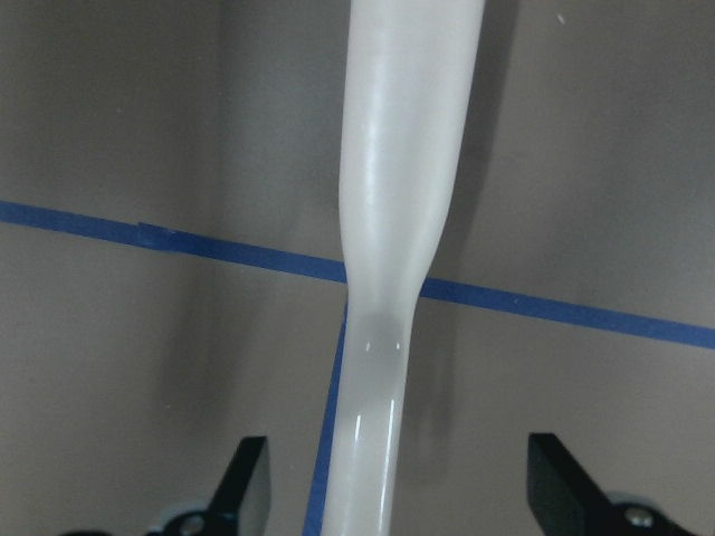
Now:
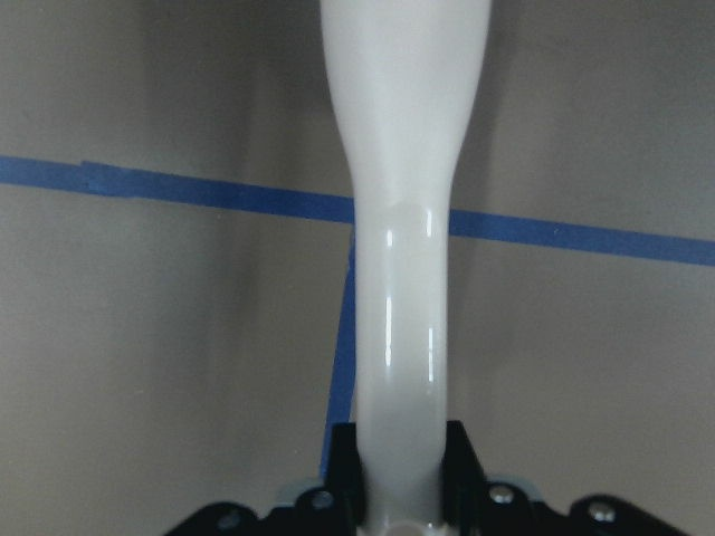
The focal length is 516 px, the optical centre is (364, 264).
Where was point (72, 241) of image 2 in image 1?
[124, 283]
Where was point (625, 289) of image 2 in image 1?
[575, 352]
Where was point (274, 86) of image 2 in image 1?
[292, 175]
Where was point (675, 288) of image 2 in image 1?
[618, 354]
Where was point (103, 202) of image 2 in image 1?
[152, 254]
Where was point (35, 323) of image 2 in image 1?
[89, 344]
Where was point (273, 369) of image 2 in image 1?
[277, 396]
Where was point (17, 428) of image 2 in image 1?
[65, 428]
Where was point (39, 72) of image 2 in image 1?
[113, 154]
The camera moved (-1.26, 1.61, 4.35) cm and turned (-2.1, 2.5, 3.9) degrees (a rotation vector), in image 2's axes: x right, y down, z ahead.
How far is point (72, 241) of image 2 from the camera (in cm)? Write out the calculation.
Match in image 1: (124, 283)
Lens distortion: small
Corrected for the turn = (124, 283) rotated by (2.1, -2.5, -3.9) degrees = (98, 282)
Shift in y = 282 - 241 = 41 px
Pixels from centre = 282 - 264 = 18 px
Depth = (focal length * move down - pixels from centre * move ahead) / shift = (516 * 1.61 - 18 * 4.35) / 41 = (830.76 - 78.3) / 41 = 752.46 / 41 = 18.4 cm
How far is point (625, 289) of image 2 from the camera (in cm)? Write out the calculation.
Match in image 1: (575, 352)
Lens distortion: small
Corrected for the turn = (575, 352) rotated by (2.1, -2.5, -3.9) degrees = (553, 318)
Shift in x = 553 - 625 = -72 px
Pixels from centre = 553 - 364 = 189 px
Depth = (focal length * move right - pixels from centre * move ahead) / shift = (516 * (-1.26) - 189 * 4.35) / (-72) = (-650.16 - 822.15) / (-72) = -1472.31 / (-72) = 20.4 cm
